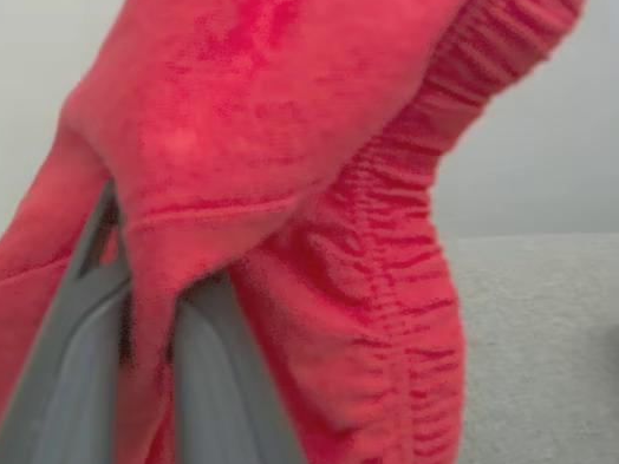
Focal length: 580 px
Looking at this photo, what's the depth of the point at (503, 363)?
A. 32.8 cm B. 16.0 cm
=> A
Looking at this photo, what's the depth of the point at (493, 278)?
A. 57.7 cm B. 26.3 cm C. 39.0 cm D. 85.4 cm
=> C
Looking at this photo, what's the depth of the point at (49, 18)?
A. 30.2 cm B. 12.1 cm C. 19.1 cm D. 47.9 cm
=> D
Looking at this photo, what's the depth of the point at (581, 65)?
A. 25.5 cm B. 67.4 cm C. 109.5 cm D. 41.5 cm
=> B
Looking at this photo, what's the depth of the point at (477, 400)?
A. 51.2 cm B. 30.9 cm C. 11.3 cm D. 18.7 cm
=> B
Looking at this photo, what's the depth of the point at (560, 178)?
A. 50.3 cm B. 114.3 cm C. 75.8 cm
=> C
